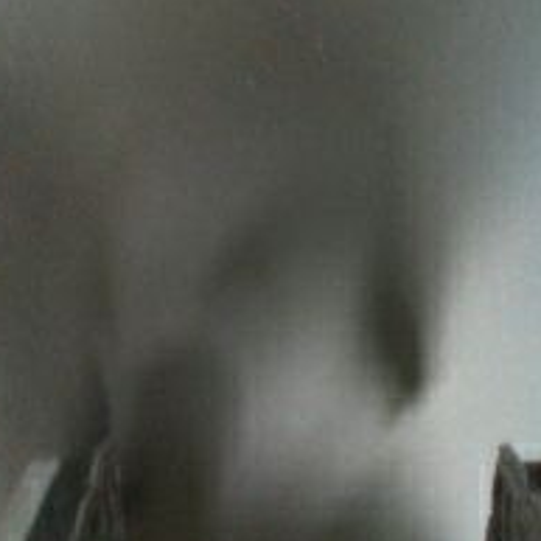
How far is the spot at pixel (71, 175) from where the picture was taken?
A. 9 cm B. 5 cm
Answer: A.
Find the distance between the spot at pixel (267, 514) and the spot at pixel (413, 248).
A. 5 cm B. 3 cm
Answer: A.
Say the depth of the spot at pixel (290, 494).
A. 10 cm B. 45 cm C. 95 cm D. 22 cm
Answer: A.
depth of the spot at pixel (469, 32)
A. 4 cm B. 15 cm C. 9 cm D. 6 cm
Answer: C.
